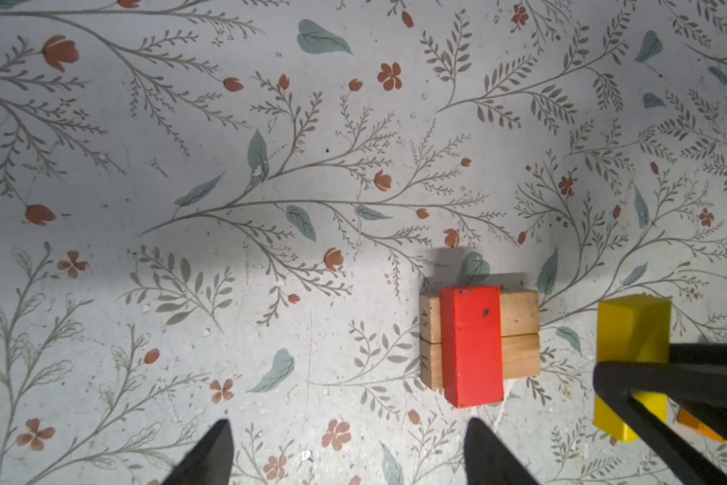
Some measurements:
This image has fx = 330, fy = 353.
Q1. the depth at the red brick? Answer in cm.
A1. 18.0 centimetres or so.

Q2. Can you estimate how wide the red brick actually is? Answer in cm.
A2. My estimate is 3.2 centimetres.

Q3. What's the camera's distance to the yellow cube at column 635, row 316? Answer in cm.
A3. I'd estimate 15.0 centimetres.

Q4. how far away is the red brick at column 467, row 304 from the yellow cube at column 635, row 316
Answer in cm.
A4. Looks like 7.2 centimetres.

